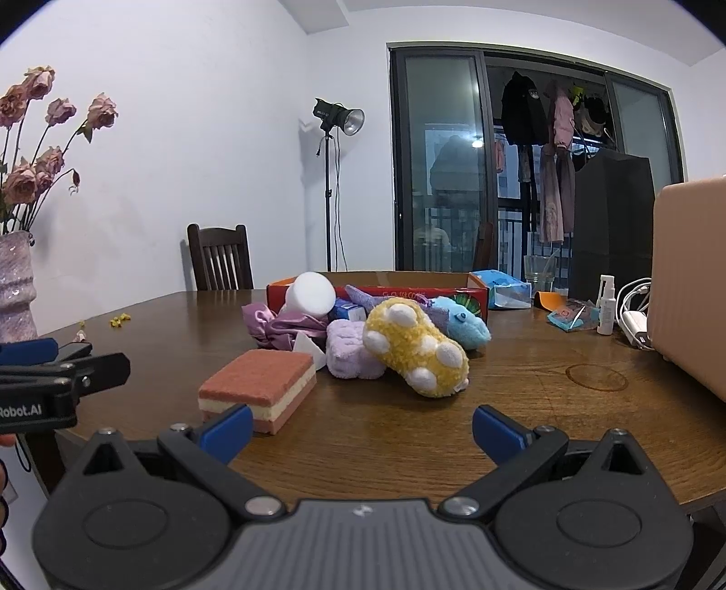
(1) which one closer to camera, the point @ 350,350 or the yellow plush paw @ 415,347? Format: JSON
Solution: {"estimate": "yellow plush paw"}
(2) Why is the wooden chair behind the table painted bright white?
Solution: The wooden chair behind the table isn't white; it is dark brown.
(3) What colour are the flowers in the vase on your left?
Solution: The flowers are a dusty pink.
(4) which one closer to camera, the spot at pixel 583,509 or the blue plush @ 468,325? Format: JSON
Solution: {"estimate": "spot at pixel 583,509"}
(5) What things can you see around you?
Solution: I can see a wooden table with soft toys, a layered spongy block and an open box on it, along with a vase of flowers, a chair, a lamp on a stand, a sliding glass door and hanging clothes.
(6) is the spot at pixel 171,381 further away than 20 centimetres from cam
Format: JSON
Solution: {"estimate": true}
